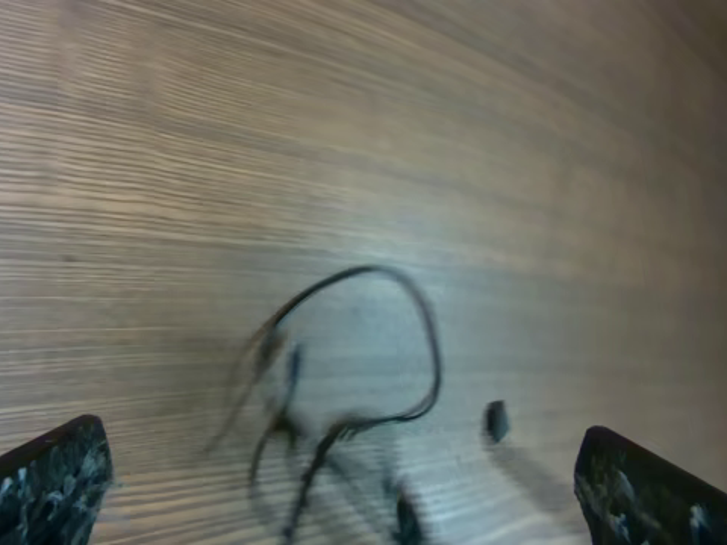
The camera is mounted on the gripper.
Query: Looking at this photo, is point (x=682, y=318) farther from the camera than point (x=612, y=180)? Answer yes or no.
Result: yes
Query: Looking at this photo, is point (x=285, y=355) farther from the camera than point (x=526, y=129)? Answer yes or no.
Result: no
Query: Looking at this photo, is point (x=391, y=510) farther from the camera than point (x=115, y=292)? Answer yes or no.
Result: yes
Query: Say the depth of point (x=361, y=504). [cm] A rough figure will do. Answer in a sentence.
Result: The picture puts point (x=361, y=504) at a depth of 33cm.
